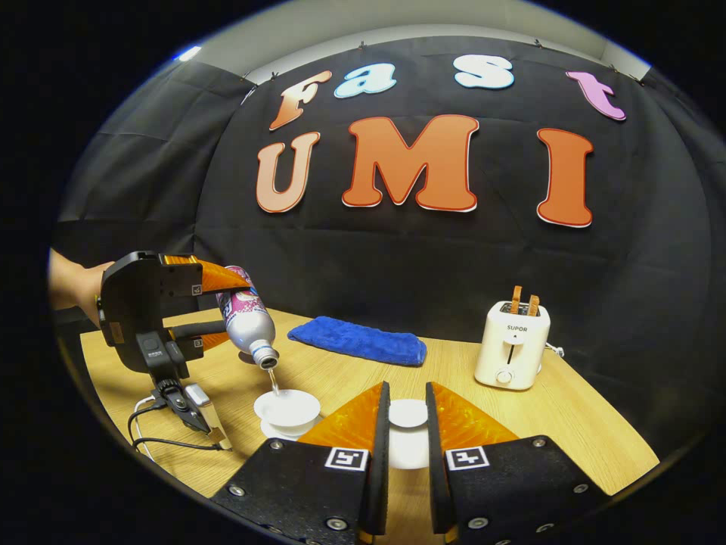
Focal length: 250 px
Farther one, the spot at pixel column 253, row 428 or the spot at pixel column 438, row 132?

spot at pixel column 438, row 132

Distance to the spot at pixel column 448, row 154 exceeds distance to the teacup near column 287, row 409 by how much? (Unit: millimetres) Number only.

260

The spot at pixel column 452, row 153 — depth? (Unit: millimetres) Number only.

473

